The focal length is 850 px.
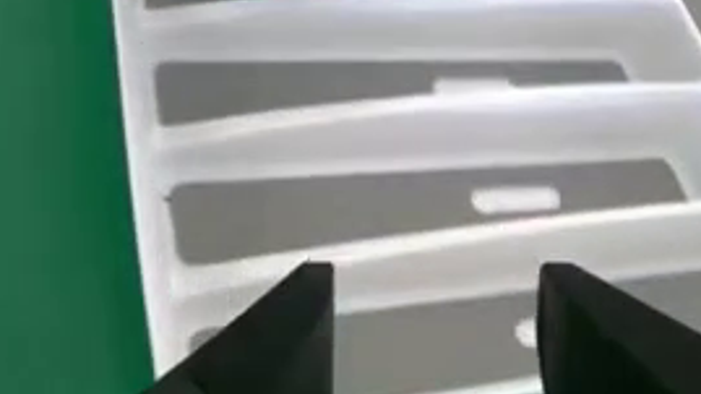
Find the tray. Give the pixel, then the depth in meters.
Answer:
[564,165], 0.374 meters

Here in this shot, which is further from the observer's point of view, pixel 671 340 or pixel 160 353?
pixel 160 353

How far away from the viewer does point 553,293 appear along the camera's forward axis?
0.320 feet

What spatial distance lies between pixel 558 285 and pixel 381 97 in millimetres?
273

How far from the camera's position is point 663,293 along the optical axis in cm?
35.2

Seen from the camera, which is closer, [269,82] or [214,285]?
[214,285]

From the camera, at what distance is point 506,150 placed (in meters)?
0.36

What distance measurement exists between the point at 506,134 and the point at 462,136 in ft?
0.07

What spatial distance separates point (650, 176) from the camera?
38.4 centimetres

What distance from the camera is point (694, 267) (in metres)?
0.36

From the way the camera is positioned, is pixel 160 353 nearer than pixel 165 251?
Yes

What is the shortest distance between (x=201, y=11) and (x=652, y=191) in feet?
0.70

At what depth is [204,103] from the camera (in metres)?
0.34

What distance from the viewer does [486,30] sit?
15.22 inches

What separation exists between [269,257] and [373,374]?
0.179 ft

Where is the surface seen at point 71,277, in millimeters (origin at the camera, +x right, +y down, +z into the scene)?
(-95, 27, 290)

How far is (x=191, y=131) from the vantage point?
31.6cm

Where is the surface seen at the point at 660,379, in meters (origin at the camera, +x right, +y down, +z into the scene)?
(0.026, 0.015, 0.073)
